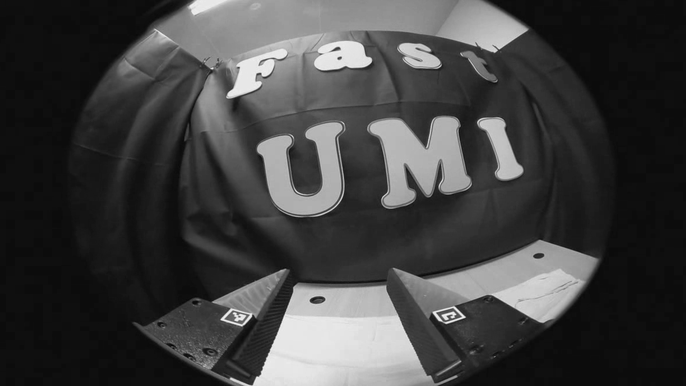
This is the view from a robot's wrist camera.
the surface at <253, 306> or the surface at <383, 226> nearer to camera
The surface at <253, 306>

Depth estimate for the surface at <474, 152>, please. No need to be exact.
Around 540 millimetres

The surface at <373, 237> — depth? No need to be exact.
Around 564 millimetres

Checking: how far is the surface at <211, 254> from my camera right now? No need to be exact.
Around 568 millimetres

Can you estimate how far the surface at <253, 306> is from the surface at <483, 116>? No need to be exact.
Around 887 millimetres

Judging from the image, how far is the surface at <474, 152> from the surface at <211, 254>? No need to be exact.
Around 1102 millimetres

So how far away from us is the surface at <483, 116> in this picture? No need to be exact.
Around 536 millimetres

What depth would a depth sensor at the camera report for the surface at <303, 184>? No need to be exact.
Around 571 millimetres

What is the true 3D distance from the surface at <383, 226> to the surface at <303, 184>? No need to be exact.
Around 290 millimetres

